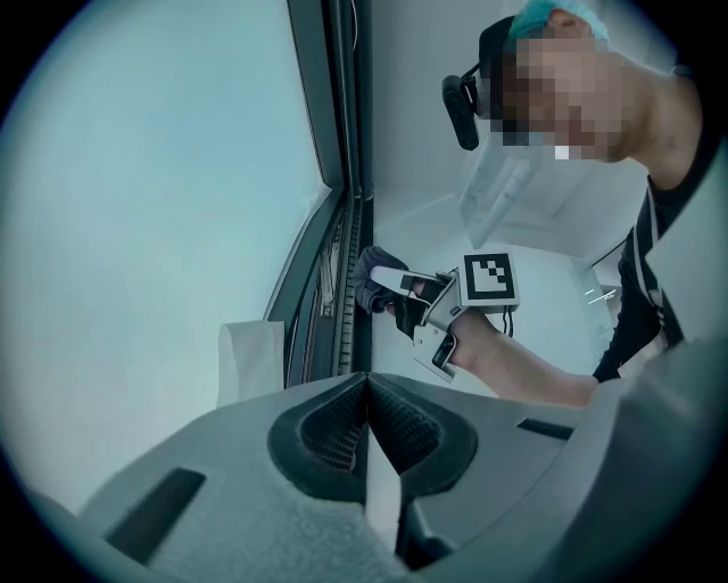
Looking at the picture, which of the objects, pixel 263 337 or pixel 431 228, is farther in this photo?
pixel 431 228

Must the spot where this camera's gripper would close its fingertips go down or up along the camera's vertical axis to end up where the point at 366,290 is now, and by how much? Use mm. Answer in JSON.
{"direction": "up", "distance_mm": 50}

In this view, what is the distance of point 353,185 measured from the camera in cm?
34.2

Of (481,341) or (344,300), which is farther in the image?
(344,300)

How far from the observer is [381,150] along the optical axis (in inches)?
15.08

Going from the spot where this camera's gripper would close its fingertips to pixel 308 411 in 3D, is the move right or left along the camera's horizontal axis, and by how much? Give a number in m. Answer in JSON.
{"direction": "left", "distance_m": 0.031}

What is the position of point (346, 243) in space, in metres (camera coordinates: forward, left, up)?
(0.338, 0.036, 0.092)

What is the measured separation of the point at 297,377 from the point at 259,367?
0.08 metres

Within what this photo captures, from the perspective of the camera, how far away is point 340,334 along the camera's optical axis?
0.26 m

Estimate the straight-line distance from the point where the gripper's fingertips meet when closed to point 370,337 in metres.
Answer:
0.19

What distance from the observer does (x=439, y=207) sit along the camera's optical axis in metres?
0.45

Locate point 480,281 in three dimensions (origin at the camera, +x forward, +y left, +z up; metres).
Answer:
(0.158, -0.120, 0.007)

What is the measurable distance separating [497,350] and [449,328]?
6.1cm

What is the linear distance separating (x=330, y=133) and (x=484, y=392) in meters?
0.56

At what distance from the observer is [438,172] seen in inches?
16.79

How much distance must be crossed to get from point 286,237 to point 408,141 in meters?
0.39

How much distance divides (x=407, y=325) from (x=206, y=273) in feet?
0.85

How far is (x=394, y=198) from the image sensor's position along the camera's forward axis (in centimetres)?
47.0

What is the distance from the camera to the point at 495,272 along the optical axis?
154 mm

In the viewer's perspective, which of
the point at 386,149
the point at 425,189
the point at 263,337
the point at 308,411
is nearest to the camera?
the point at 308,411

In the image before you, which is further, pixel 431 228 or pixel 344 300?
pixel 431 228

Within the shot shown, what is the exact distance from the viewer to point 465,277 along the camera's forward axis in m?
0.17

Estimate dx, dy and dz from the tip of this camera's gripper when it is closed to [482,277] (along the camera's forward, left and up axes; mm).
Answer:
(48, -115, 65)

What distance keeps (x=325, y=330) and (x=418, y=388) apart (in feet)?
0.71

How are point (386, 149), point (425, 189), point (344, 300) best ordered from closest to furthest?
1. point (344, 300)
2. point (386, 149)
3. point (425, 189)

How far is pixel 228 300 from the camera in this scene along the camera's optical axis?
0.18m

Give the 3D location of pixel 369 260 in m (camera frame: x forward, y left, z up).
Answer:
(0.263, -0.007, 0.044)
